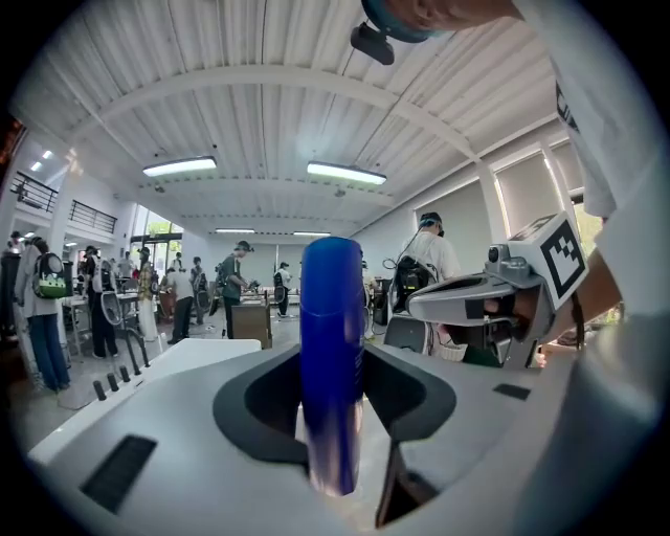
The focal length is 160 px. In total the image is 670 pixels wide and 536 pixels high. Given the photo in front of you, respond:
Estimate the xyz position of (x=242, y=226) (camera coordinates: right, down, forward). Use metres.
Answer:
(-2.842, -1.292, 4.456)

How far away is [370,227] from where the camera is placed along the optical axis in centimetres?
476.2

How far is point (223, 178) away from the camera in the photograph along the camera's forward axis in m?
2.322

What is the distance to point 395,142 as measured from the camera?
69.82 inches

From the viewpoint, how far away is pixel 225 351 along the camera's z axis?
3.633ft

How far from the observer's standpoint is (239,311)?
76.68 inches

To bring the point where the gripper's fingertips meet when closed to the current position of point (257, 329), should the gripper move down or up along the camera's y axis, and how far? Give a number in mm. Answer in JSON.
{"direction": "down", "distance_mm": 810}

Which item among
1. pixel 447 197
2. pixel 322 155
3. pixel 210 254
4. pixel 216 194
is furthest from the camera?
pixel 210 254

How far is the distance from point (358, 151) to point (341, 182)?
2.819ft

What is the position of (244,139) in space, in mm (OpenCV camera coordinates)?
(-1178, -1699, 1586)

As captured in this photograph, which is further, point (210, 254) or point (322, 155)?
point (210, 254)

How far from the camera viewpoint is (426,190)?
2764 mm

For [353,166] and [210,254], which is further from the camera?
[210,254]

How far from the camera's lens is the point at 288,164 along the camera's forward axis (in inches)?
88.34

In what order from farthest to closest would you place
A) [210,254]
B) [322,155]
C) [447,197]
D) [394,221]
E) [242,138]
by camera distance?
[210,254]
[394,221]
[447,197]
[322,155]
[242,138]

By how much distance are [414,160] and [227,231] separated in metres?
5.119

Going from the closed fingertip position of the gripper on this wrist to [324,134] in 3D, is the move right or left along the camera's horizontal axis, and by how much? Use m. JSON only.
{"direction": "left", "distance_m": 0.132}

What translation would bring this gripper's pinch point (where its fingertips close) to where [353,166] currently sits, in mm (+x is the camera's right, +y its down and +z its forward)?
(285, -1564, 2008)

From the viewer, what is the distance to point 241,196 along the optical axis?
10.066ft

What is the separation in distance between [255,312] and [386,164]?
9.983ft

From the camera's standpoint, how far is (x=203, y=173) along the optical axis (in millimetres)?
2042

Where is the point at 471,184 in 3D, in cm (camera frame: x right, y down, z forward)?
(230.9, -139.7, 196.9)

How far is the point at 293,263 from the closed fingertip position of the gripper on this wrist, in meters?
5.419

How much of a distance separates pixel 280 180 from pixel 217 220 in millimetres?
2968

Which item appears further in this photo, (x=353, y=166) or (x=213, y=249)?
(x=213, y=249)

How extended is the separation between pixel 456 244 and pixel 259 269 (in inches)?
207.65

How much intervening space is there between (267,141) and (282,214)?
8.634ft
